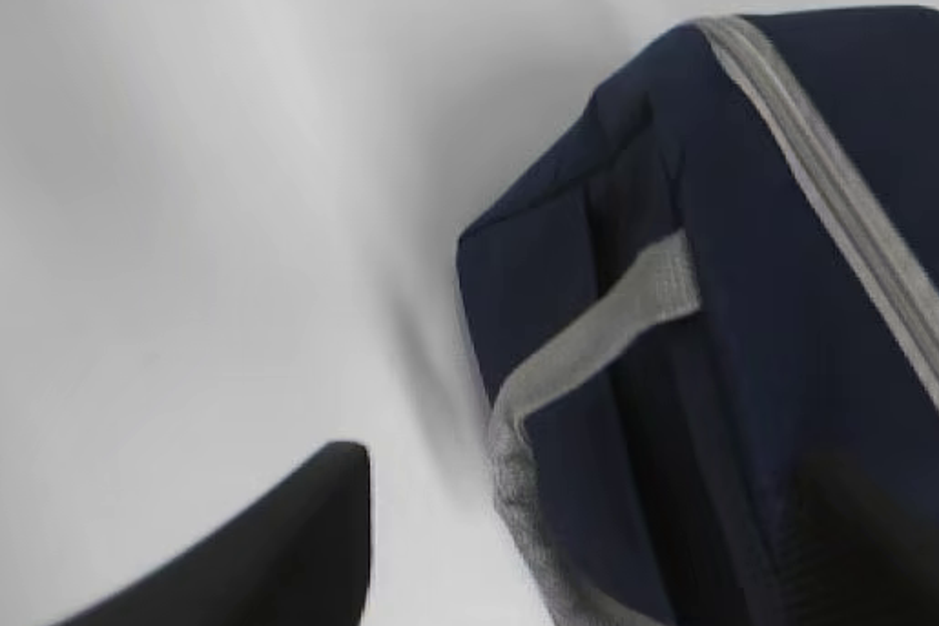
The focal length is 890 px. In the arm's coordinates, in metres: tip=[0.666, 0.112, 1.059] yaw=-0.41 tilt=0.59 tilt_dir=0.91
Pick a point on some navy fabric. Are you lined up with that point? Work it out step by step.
Navy fabric: at (806, 365)
Where the gripper would land: (468, 489)
Gap right in the picture ≈ 0.059 m
Gap up in the picture ≈ 0.031 m
Picture right, in the arm's axes = (cos(yaw), sin(yaw)) = (cos(-0.41), sin(-0.41)) = (0.917, -0.399)
Picture up, in the arm's axes = (-sin(yaw), cos(yaw)) = (0.399, 0.917)
Move = gap right × picture right + gap up × picture up = 0.059 × (0.917, -0.399) + 0.031 × (0.399, 0.917) = (0.066, 0.005) m
Goal = tip + move = (0.666, 0.112) + (0.066, 0.005) = (0.732, 0.117) m
Distance to move = √(0.066² + 0.005²) = 0.066 m
Lined up (within 0.02 m)? 0.066 ≥ 0.02, so no
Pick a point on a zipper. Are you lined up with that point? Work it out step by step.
Zipper: at (930, 338)
Where the gripper would land: (468, 489)
Gap right in the picture ≈ 0.086 m
Gap up in the picture ≈ 0.037 m
Picture right, in the arm's axes = (cos(yaw), sin(yaw)) = (cos(-0.41), sin(-0.41)) = (0.917, -0.399)
Picture up, in the arm's axes = (-sin(yaw), cos(yaw)) = (0.399, 0.917)
Move = gap right × picture right + gap up × picture up = 0.086 × (0.917, -0.399) + 0.037 × (0.399, 0.917) = (0.094, 0.000) m
Goal = tip + move = (0.666, 0.112) + (0.094, 0.000) = (0.760, 0.112) m
Distance to move = √(0.094² + 0.000²) = 0.094 m
Lined up (within 0.02 m)? 0.094 ≥ 0.02, so no
